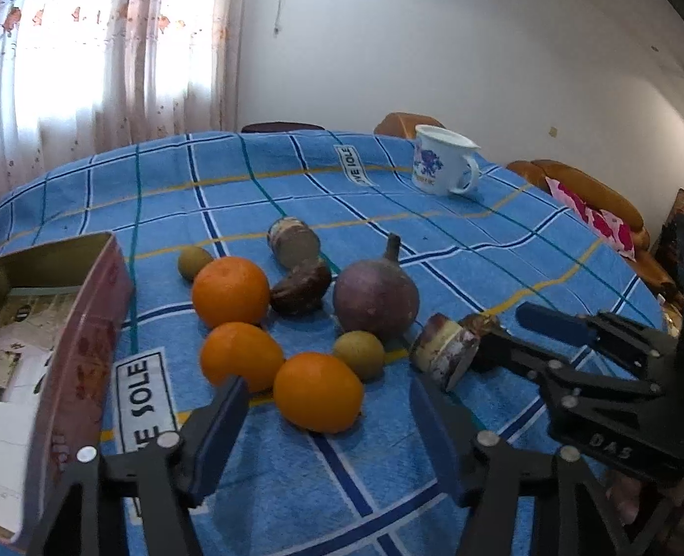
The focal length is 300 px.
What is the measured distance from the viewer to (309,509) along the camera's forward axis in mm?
94

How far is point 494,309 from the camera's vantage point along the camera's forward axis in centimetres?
21.6

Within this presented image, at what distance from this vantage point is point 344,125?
2.298 m

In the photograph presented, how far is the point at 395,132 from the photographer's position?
142.9cm

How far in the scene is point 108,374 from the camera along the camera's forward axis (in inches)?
4.92

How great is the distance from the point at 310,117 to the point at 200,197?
2.303 meters

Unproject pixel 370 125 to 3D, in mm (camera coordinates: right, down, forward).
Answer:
(247, -1279, 2290)

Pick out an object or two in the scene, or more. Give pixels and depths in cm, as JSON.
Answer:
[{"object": "stalk", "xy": [376, 297], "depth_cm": 15.6}, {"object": "open pink rectangular tin", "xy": [91, 339], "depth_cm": 11.4}, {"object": "blue checked tablecloth", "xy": [288, 482], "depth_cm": 10.3}]

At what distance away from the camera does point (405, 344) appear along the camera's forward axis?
180 mm

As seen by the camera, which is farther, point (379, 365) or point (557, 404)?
point (379, 365)

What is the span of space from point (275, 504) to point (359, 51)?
266.4 cm

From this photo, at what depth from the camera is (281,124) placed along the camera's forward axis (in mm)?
2027

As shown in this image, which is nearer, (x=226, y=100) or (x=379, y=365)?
(x=379, y=365)

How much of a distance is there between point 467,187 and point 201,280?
39.9cm

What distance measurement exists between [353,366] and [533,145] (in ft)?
10.047

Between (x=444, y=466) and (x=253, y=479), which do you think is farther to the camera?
(x=253, y=479)

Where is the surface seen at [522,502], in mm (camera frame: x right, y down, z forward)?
(90, 106, 96)

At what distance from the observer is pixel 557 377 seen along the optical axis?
106 millimetres
